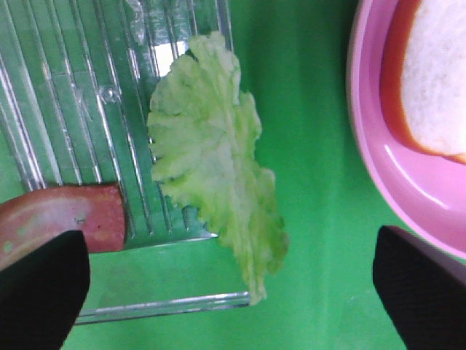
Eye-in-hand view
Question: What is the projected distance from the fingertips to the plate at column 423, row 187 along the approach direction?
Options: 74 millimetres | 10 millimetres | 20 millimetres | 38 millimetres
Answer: 74 millimetres

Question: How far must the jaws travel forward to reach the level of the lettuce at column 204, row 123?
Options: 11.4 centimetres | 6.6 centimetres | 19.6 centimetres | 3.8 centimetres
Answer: 6.6 centimetres

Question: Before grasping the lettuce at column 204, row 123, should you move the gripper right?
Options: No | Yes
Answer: No

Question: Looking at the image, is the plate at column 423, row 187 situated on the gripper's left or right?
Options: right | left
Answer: right

